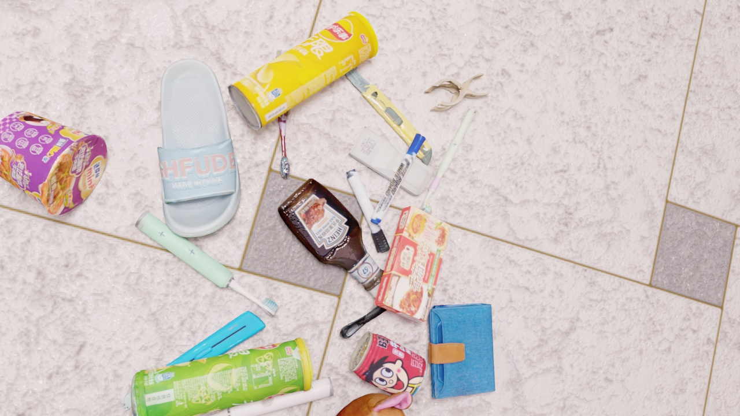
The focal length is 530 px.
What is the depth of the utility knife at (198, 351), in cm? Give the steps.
Opposite edges: (123, 402), (258, 317)
Physical span across the line of sight ~ 21.5 cm
Span in the image = sqrt((258 - 123)**2 + (402 - 317)**2) = 160 px
Depth = focal length * physical span / span in the image = 530 * 21.5 / 160 = 71.2 cm
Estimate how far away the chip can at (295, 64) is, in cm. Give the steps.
Opposite edges: (237, 110), (373, 28)
Physical span across the line of sight ~ 22.0 cm
Span in the image = sqrt((373 - 237)**2 + (110 - 28)**2) = 159 px
Depth = focal length * physical span / span in the image = 530 * 22.0 / 159 = 73.3 cm
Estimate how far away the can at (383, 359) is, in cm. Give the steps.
Opposite edges: (355, 347), (422, 382)
Physical span across the line of sight ~ 10.5 cm
Span in the image = sqrt((422 - 355)**2 + (382 - 347)**2) = 76 px
Depth = focal length * physical span / span in the image = 530 * 10.5 / 76 = 73.2 cm
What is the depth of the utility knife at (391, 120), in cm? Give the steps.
Opposite edges: (351, 70), (431, 159)
Physical span across the line of sight ~ 18.1 cm
Span in the image = sqrt((431 - 351)**2 + (159 - 70)**2) = 120 px
Depth = focal length * physical span / span in the image = 530 * 18.1 / 120 = 79.9 cm
